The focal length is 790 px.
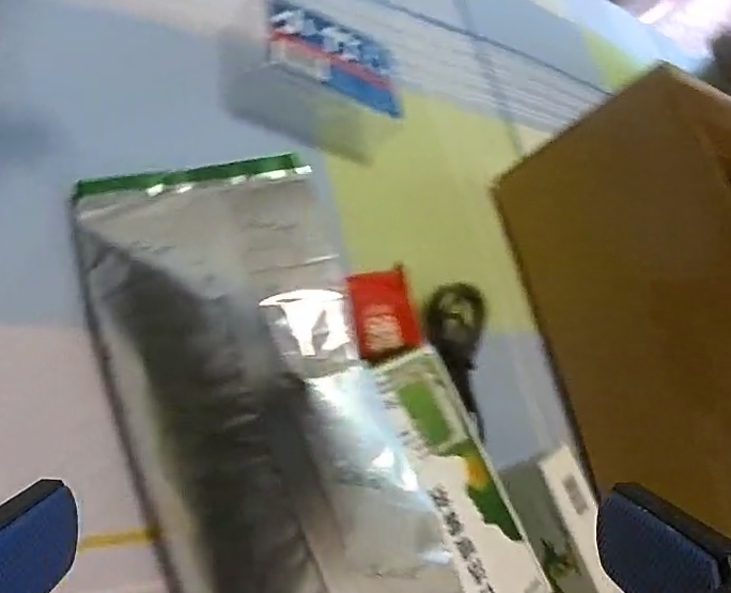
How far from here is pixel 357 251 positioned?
1.171ft

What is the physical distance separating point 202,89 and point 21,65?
0.08m

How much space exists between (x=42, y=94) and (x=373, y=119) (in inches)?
7.21

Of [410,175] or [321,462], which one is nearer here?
[321,462]

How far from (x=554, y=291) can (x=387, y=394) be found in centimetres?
17.1

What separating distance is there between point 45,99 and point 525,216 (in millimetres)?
262

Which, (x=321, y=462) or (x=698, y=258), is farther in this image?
(x=698, y=258)

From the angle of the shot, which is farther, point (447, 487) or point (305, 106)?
point (305, 106)

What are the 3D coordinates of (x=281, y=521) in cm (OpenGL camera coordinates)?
(-2.3, -6.3, -21.9)

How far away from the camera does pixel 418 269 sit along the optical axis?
0.38m

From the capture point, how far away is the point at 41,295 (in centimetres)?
24.8

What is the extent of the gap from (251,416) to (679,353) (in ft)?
0.75

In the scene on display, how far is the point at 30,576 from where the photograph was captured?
101 millimetres

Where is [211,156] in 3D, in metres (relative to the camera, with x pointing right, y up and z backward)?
(-0.063, 0.058, -0.324)

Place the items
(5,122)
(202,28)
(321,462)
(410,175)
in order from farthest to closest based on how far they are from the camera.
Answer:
(410,175), (202,28), (5,122), (321,462)

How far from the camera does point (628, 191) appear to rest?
1.266ft

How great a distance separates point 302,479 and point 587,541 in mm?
154

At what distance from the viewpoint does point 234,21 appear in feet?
1.22

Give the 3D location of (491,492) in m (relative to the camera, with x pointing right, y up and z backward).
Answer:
(0.048, -0.074, -0.297)

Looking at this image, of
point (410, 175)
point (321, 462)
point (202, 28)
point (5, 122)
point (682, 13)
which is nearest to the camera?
point (321, 462)

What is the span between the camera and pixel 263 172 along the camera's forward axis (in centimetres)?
27.9

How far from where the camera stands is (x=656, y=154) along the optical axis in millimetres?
374

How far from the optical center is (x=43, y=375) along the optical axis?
0.777 ft
